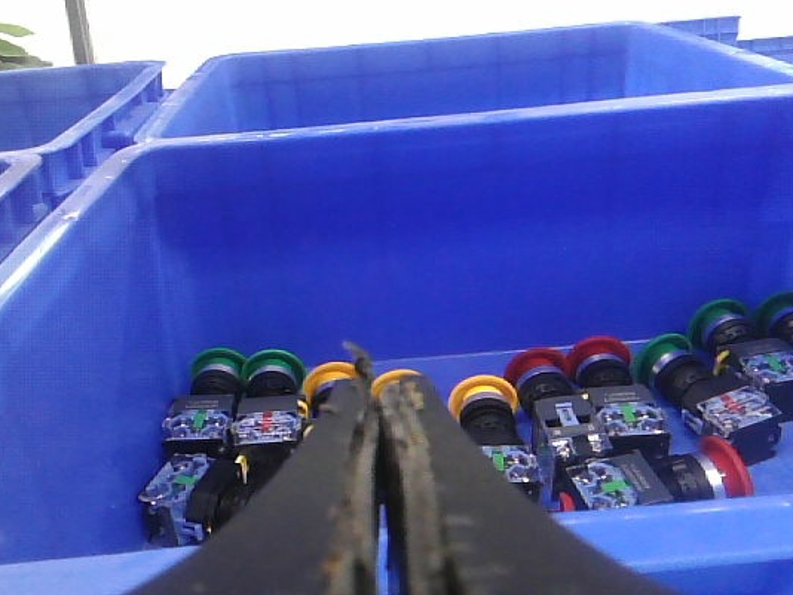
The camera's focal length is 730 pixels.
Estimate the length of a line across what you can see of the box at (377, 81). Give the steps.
Physical size ~ 43.0 cm
Opposite edges: (170, 96), (753, 55)
Size in pixels = sqrt((753 - 170)**2 + (96 - 55)**2) = 584 px
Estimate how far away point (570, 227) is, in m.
0.44
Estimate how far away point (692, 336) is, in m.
0.46
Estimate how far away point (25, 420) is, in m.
0.25
